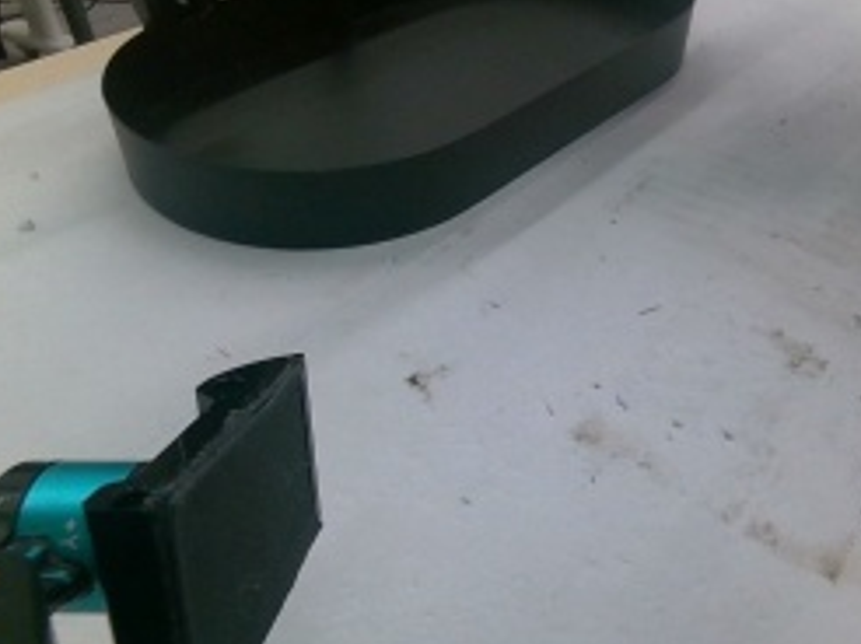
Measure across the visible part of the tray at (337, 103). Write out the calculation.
Actual span: about 20.5 cm
Opposite edges: (110, 110), (617, 110)
Span in pixels = 617 - 110 = 507 px
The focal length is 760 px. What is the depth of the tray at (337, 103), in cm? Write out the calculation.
Depth = focal length * actual span / span in pixels = 760 * 20.5 / 507 = 30.7 cm
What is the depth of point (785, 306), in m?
0.25
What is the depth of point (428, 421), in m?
0.20
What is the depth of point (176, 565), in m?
0.07
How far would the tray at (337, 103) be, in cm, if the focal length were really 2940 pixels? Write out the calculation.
Depth = focal length * actual span / span in pixels = 2940 * 20.5 / 507 = 118.9 cm
